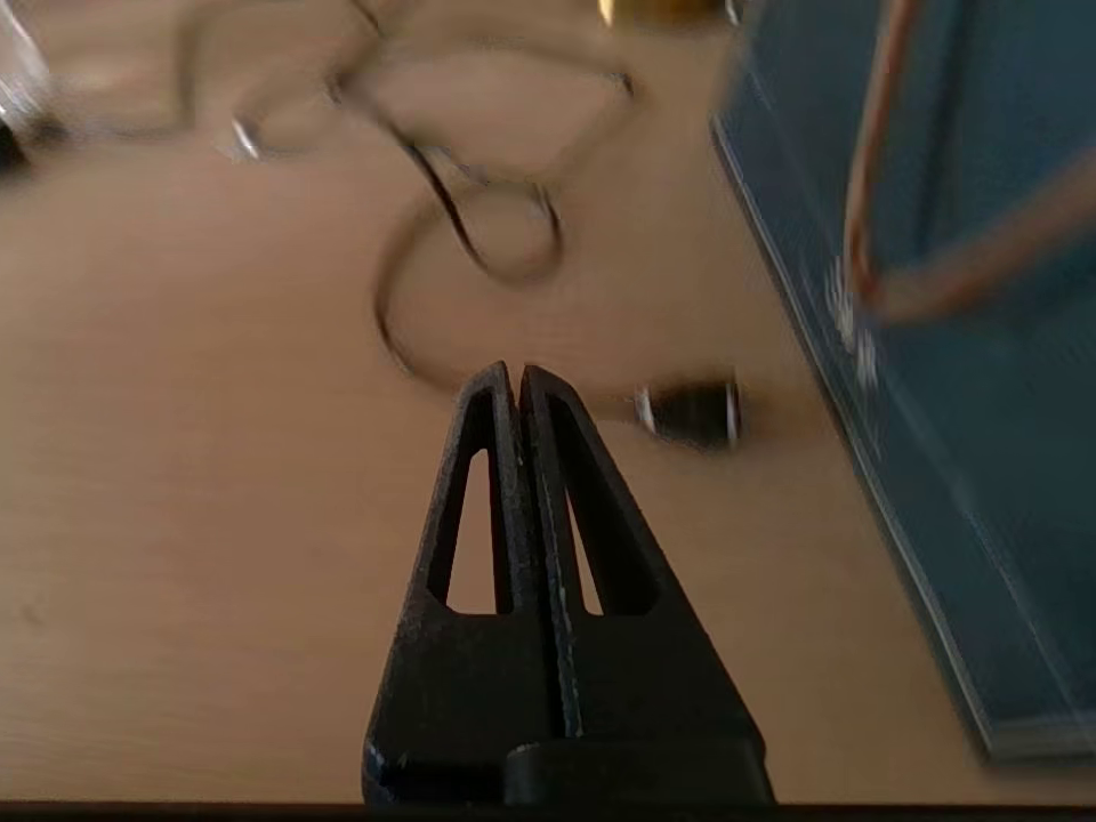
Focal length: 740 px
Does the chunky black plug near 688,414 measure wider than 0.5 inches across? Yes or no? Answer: yes
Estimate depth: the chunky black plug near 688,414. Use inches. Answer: Roughly 12.1 inches.
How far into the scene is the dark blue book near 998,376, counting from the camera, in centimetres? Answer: Roughly 21.3 centimetres.
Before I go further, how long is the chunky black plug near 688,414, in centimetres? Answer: Around 4.1 centimetres long.
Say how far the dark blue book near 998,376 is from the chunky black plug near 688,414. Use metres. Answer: About 0.112 metres.
